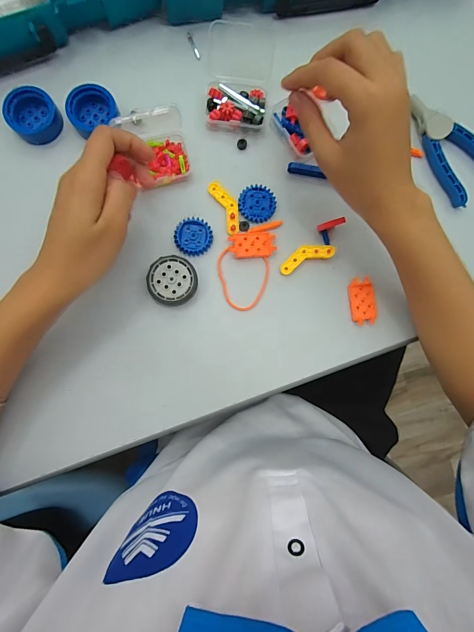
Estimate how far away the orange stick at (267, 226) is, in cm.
33.5
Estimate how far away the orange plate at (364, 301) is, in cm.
33.6
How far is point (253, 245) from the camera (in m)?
0.327
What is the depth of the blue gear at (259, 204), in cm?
33.3
